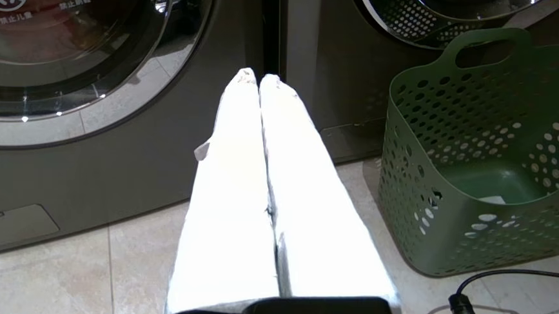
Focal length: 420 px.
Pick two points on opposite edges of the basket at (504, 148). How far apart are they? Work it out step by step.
Real size ≈ 39.9 cm
Endpoints: (504, 28), (504, 265)
Size in pixels = 265 − 28 = 237 px
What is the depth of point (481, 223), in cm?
56.5
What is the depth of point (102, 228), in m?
0.887
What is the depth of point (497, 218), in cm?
54.9
